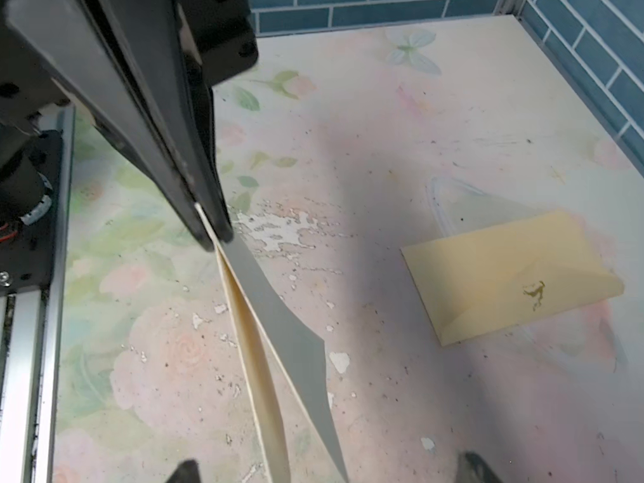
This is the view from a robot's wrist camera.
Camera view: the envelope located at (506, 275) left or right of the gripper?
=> Right
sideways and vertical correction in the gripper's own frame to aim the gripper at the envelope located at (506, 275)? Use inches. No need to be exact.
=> Right: 8 inches, then down: 6 inches
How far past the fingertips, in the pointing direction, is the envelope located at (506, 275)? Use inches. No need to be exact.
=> 13 inches
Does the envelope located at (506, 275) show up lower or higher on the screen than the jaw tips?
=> Higher
